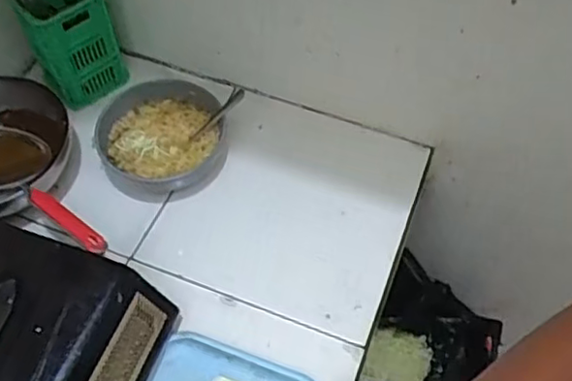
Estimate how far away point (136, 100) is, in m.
0.758
